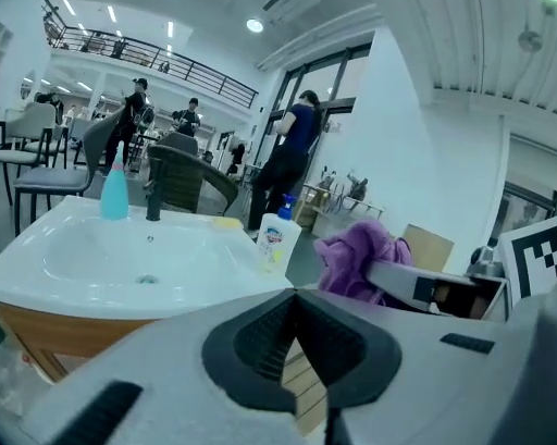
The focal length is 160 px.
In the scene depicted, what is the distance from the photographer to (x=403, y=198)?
6.106 ft

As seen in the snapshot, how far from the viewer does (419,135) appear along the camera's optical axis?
163.8 cm

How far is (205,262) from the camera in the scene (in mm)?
367

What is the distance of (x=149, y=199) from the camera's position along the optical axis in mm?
420

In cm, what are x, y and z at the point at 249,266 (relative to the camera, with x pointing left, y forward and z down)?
(7.3, 41.1, 11.0)

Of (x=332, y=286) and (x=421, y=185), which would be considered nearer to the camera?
(x=332, y=286)

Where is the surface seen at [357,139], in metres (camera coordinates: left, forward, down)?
(-1.335, 2.401, -1.409)

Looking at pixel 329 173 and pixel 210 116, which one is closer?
pixel 329 173

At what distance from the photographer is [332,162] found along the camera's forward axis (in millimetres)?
3098

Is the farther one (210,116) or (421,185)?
(210,116)

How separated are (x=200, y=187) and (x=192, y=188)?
4.0 centimetres

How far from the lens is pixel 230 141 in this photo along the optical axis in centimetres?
511.4

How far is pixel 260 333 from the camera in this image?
0.251ft

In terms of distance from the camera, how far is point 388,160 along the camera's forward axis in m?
2.004

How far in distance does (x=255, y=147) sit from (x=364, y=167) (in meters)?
3.917

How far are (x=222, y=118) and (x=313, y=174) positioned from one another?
395.9 centimetres

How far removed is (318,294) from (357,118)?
326.3 cm

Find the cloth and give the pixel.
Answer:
[359,255]
